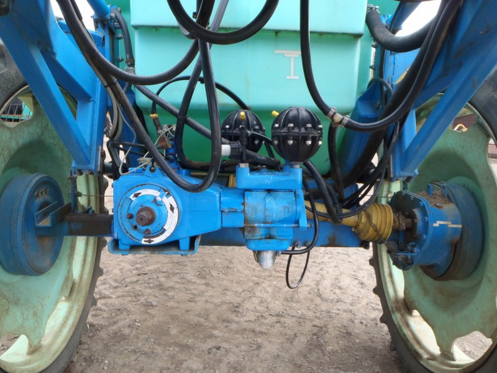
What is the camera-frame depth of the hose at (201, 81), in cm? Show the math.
Edges: (150, 112), (249, 108)
Physical size parallel to the image plane ≈ 41.3 cm
Apparent size = √((249 − 150)² + (112 − 108)²) = 99 px
Focal length ≈ 400 px
Distance from the camera = focal length × physical size / apparent size = 400 × 41.3 / 99 = 166.9 cm
